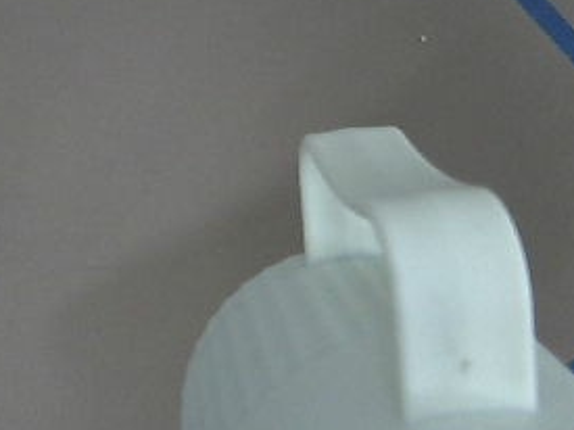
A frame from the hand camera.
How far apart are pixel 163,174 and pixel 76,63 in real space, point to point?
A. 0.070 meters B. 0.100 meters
A.
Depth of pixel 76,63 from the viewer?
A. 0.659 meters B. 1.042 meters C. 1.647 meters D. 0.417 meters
D.
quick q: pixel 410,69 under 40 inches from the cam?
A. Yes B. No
A.
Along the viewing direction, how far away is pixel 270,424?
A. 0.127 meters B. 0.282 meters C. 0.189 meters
C.
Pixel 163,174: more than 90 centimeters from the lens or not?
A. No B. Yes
A.
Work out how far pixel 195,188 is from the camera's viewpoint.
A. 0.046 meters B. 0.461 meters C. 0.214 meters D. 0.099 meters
B.
